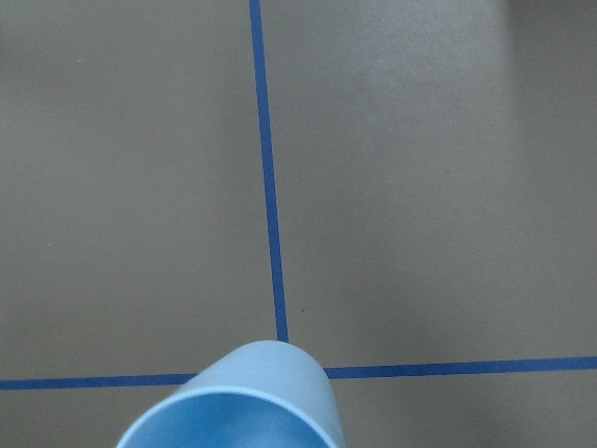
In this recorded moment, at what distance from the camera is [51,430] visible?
0.483 m

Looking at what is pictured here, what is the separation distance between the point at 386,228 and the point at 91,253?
28.7 cm

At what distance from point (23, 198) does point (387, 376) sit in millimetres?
398

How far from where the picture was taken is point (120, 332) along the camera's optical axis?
0.468 metres

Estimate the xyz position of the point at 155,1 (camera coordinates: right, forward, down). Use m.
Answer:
(-0.136, 0.463, -0.213)

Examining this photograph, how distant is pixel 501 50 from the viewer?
1.300ft

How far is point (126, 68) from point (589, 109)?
1.355ft

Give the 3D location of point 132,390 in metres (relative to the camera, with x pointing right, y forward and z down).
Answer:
(-0.160, 0.465, 0.161)

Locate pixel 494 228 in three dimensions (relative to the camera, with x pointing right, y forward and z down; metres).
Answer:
(0.162, 0.396, 0.004)

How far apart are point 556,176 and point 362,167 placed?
0.158 meters

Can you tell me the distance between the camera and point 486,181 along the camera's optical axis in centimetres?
39.8

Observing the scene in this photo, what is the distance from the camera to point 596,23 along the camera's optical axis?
38.1 centimetres

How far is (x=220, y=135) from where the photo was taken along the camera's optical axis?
448 mm

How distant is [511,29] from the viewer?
0.395 meters

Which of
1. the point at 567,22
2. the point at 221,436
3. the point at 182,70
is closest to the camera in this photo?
the point at 221,436

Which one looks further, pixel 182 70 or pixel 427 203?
pixel 182 70

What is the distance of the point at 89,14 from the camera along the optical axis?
1.569ft

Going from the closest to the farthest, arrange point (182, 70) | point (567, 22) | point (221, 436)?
point (221, 436)
point (567, 22)
point (182, 70)

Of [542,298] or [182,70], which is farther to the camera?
[182,70]

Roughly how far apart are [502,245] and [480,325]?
0.069 metres

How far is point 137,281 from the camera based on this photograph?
0.465 metres

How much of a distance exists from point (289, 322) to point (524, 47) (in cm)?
30.6

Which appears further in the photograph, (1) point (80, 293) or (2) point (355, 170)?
(1) point (80, 293)
